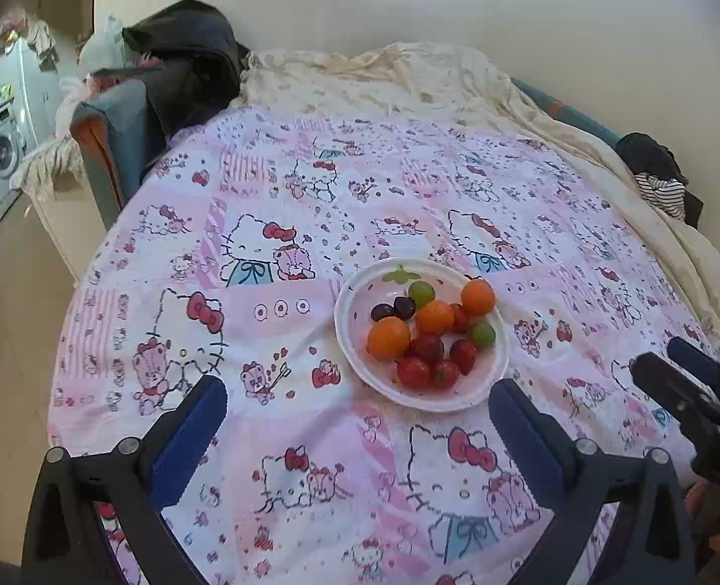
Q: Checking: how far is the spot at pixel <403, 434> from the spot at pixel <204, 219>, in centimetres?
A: I get 34.2 centimetres.
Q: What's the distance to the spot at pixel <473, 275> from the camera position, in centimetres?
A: It's about 38.0 centimetres away.
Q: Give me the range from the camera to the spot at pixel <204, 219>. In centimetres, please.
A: I'd estimate 35.8 centimetres.
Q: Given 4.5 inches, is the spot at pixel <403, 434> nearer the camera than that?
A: nope
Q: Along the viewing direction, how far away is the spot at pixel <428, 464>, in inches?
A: About 9.5 inches.
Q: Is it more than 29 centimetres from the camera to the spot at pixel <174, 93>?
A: yep
